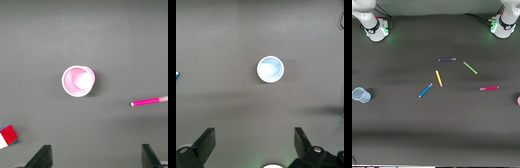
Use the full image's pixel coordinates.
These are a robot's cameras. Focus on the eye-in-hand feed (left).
Robot, is the pink cup located at (78, 81) under 0.7 meters from your finger tips? Yes
